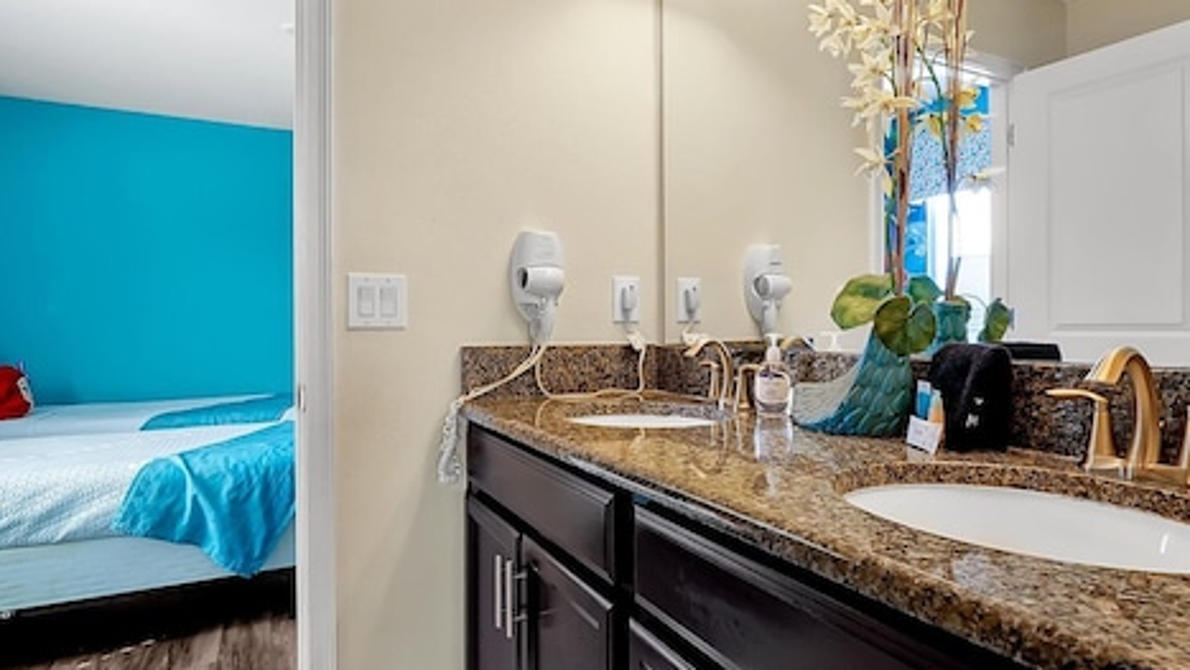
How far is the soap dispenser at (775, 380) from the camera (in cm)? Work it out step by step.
Edge pixels: (775, 334), (770, 416)
Real span ≈ 16.1 cm
Span in the image = √((775 - 770)² + (416 - 334)²) = 82 px
Focal length ≈ 730 px
Depth = focal length · real span / span in the image = 730 · 16.1 / 82 = 143.3 cm
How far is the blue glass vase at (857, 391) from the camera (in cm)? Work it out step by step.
Edge pixels: (793, 387), (913, 387)
Real span ≈ 19.4 cm
Span in the image = 913 - 793 = 120 px
Depth = focal length · real span / span in the image = 730 · 19.4 / 120 = 118.0 cm
